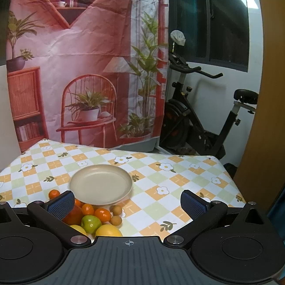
Question: Compared with the green apple at pixel [90, 223], is the empty beige plate at pixel [101, 183] closer to the camera? Reply YES or NO.
Answer: NO

Question: Compared with the point at [122, 152], is the point at [142, 112] closer to the camera? Reply YES or NO.
Answer: NO

Question: Compared with the point at [68, 124], is the checkered tablecloth at pixel [179, 175] closer to the camera? Reply YES or NO.
Answer: YES

Question: Compared with the point at [46, 30], is the point at [186, 249] closer to the camera? Reply YES or NO.
Answer: YES

Question: Compared with the point at [263, 160], is the point at [157, 97] closer to the camera? Reply YES or NO.
Answer: NO

Question: how far is the empty beige plate at pixel [101, 183] from the checkered tablecloth at pixel [179, 175] in real life
Answer: approx. 27.7 cm

